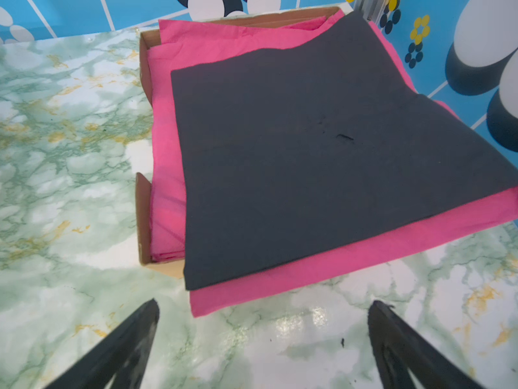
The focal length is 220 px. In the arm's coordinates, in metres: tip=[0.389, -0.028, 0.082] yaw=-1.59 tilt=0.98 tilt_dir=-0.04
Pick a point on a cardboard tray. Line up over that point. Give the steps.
Cardboard tray: at (268, 20)
Going straight down, the gripper lands at: (257, 315)
Gap right in the picture ≈ 0.011 m
Gap up in the picture ≈ 0.247 m
Picture right, in the arm's axes = (cos(yaw), sin(yaw)) = (cos(-1.59), sin(-1.59)) = (-0.019, -1.000)
Picture up, in the arm's axes = (-sin(yaw), cos(yaw)) = (1.000, -0.019)
Move = gap right × picture right + gap up × picture up = 0.011 × (-0.019, -1.000) + 0.247 × (1.000, -0.019) = (0.247, -0.016) m
Goal = tip + move = (0.389, -0.028) + (0.247, -0.016) = (0.636, -0.044) m
Distance to move = √(0.247² + (-0.016)²) = 0.248 m
Already lined up (within 0.02 m)? 0.248 ≥ 0.02, so no
